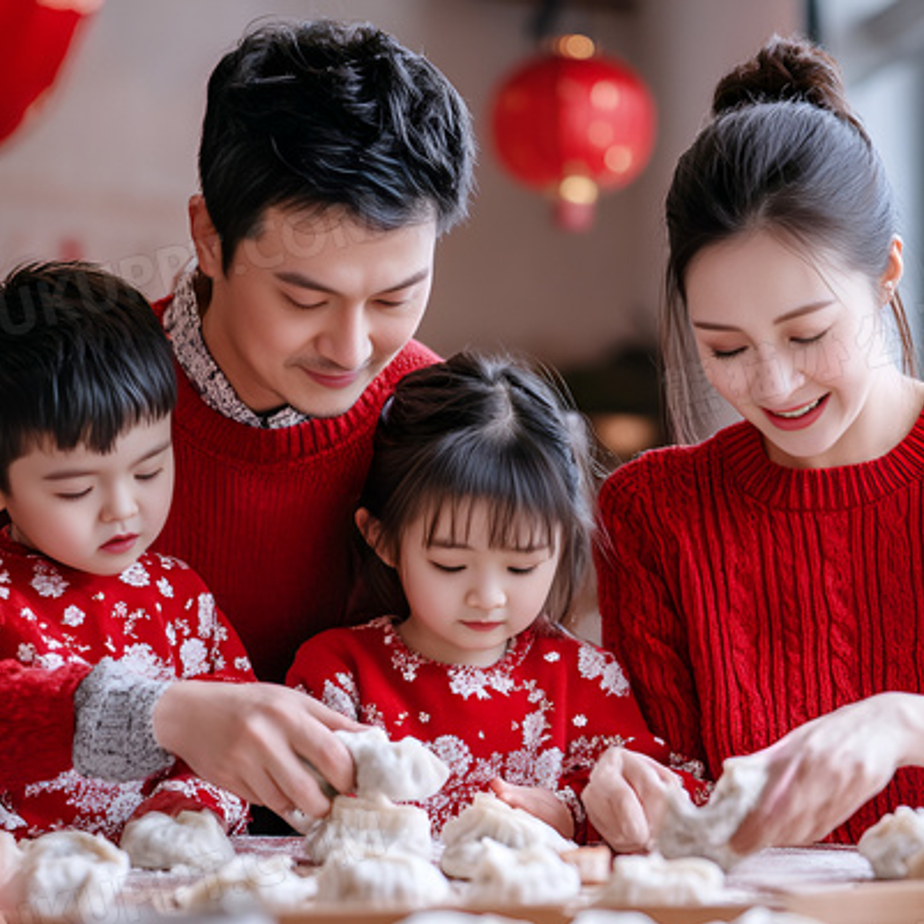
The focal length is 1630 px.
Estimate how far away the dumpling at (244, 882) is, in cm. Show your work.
Endpoints: (175, 891), (315, 885)
Actual size ≈ 8.5 cm
Size in pixels = √((315 − 175)² + (891 − 885)²) = 140 px
Distance = focal length × actual size ÷ size in pixels = 1630 × 8.5 ÷ 140 = 99.0 cm
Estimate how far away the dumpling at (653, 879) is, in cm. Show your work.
Endpoints: (602, 888), (724, 888)
Actual size ≈ 7.1 cm
Size in pixels = 724 − 602 = 122 px
Distance = focal length × actual size ÷ size in pixels = 1630 × 7.1 ÷ 122 = 94.9 cm
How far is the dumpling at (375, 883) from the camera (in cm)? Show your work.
Endpoints: (316, 879), (448, 881)
Actual size ≈ 7.7 cm
Size in pixels = √((448 − 316)² + (881 − 879)²) = 132 px
Distance = focal length × actual size ÷ size in pixels = 1630 × 7.7 ÷ 132 = 95.1 cm
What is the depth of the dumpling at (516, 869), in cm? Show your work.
Endpoints: (471, 872), (581, 885)
Actual size ≈ 6.6 cm
Size in pixels = √((581 − 471)² + (885 − 872)²) = 111 px
Distance = focal length × actual size ÷ size in pixels = 1630 × 6.6 ÷ 111 = 96.9 cm
